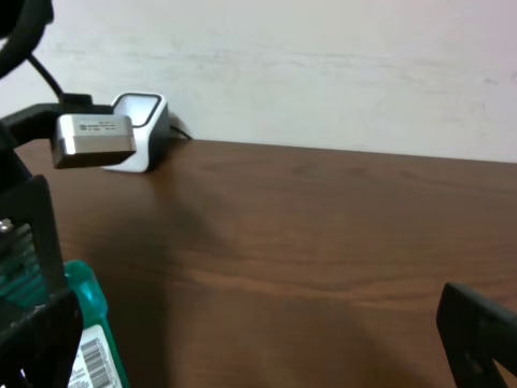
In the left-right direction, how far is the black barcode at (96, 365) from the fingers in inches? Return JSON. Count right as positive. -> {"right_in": -3.3}
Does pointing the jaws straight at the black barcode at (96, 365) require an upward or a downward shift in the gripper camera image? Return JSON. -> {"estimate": "down"}
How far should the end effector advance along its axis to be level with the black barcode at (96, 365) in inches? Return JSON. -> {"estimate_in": 2.3}
